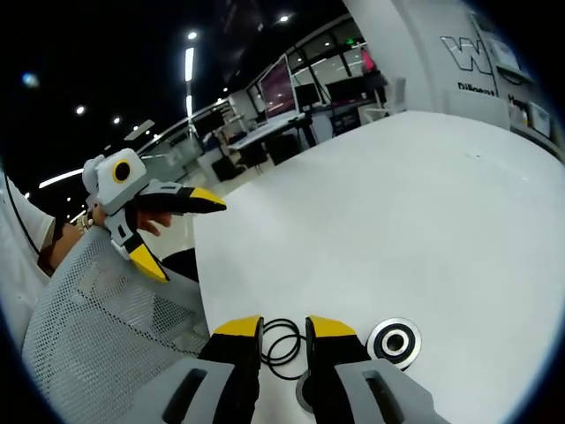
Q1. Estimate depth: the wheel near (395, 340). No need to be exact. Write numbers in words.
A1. Nine centimetres.

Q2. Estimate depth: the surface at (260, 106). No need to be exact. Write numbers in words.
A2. Four hundred sixty-two centimetres.

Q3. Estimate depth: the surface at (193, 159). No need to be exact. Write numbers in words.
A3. Four hundred fifty-three centimetres.

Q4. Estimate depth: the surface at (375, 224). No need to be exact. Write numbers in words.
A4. Twenty-two centimetres.

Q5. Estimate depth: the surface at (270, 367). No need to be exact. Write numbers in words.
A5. Thirteen centimetres.

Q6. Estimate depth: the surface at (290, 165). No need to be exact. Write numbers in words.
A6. Fifty-one centimetres.

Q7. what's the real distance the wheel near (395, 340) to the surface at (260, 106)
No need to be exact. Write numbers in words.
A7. Five hundred seventy-seven centimetres.

